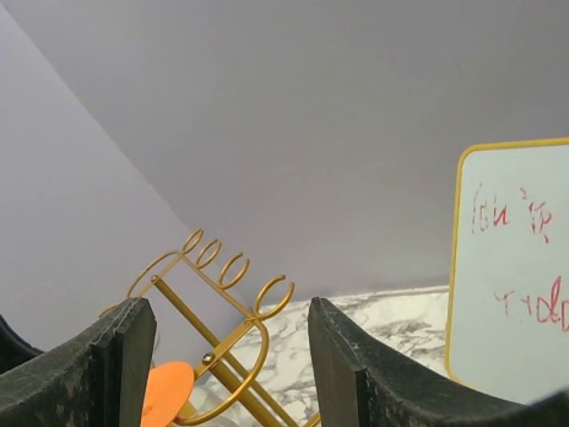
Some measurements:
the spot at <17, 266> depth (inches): 30.7
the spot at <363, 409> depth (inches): 3.0
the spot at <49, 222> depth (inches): 32.9
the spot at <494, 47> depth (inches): 20.9
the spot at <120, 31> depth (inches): 29.9
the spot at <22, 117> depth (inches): 33.2
